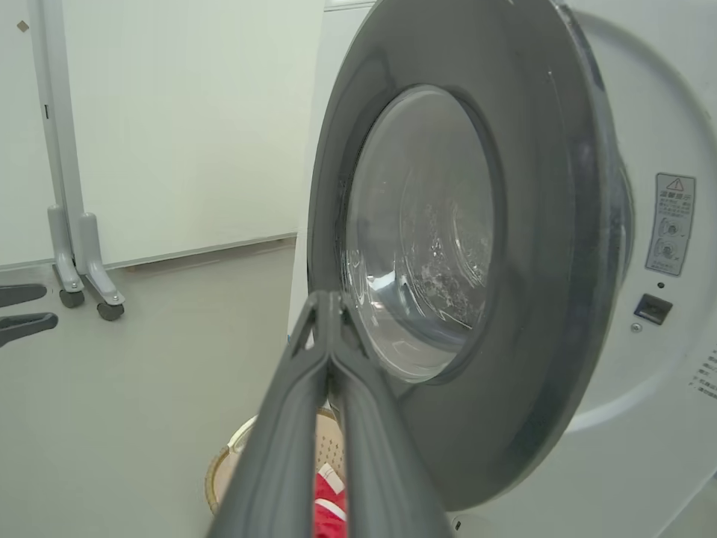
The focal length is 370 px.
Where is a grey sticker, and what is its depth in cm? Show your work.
Location: (674, 223)
Edges: (665, 273), (678, 174)
Span in the image = √((678 − 665)² + (273 − 174)²) = 100 px
True span ≈ 7.7 cm
Distance from the camera = focal length × true span ÷ span in the image = 370 × 7.7 ÷ 100 = 28.5 cm
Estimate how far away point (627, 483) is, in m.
0.32
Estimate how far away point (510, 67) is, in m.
0.20
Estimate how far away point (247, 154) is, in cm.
115.0
